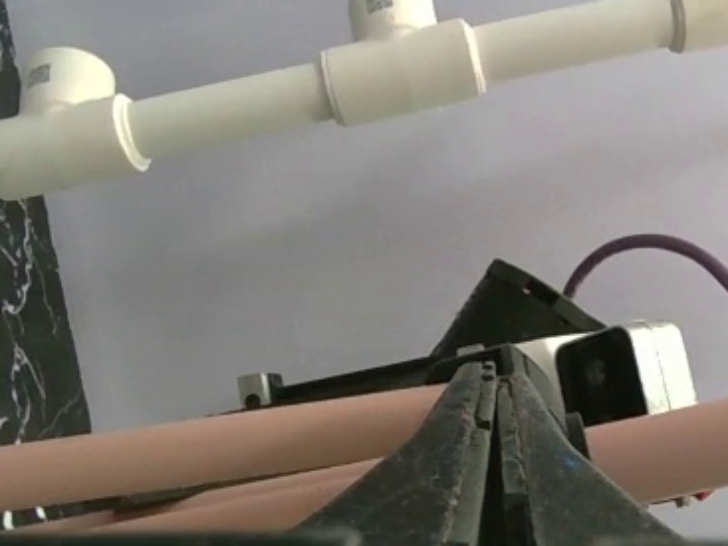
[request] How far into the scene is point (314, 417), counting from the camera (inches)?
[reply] Somewhere near 6.8 inches.
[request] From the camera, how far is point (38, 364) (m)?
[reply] Around 0.610 metres.
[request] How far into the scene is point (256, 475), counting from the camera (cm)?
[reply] It's 17.6 centimetres away.
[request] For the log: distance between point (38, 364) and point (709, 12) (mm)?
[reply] Best guess: 477 millimetres.
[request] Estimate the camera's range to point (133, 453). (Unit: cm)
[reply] Point (133, 453) sits about 17.9 centimetres away.
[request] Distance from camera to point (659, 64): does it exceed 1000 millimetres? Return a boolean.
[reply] False
